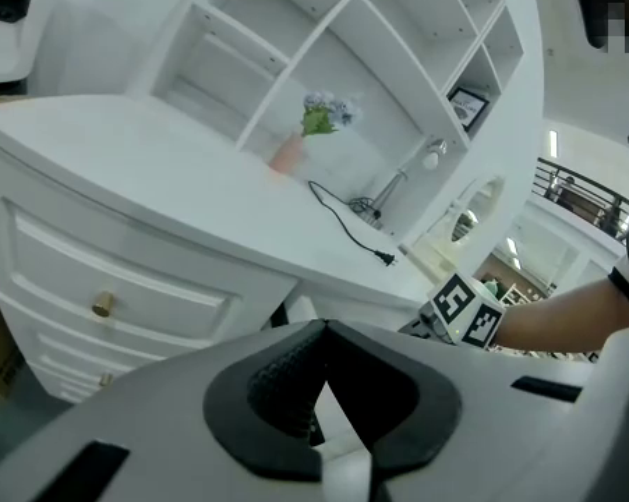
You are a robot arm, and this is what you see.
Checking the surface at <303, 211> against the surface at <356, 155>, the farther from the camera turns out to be the surface at <356, 155>.
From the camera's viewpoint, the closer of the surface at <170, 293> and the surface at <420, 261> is the surface at <170, 293>.
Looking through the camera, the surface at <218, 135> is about 18.9 in away.
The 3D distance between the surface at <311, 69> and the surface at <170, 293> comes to 29.5 in.
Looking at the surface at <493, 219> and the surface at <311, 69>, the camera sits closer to the surface at <311, 69>.
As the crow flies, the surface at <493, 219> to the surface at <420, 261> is 40.4 in.
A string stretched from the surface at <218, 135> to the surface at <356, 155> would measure 21.7 in.
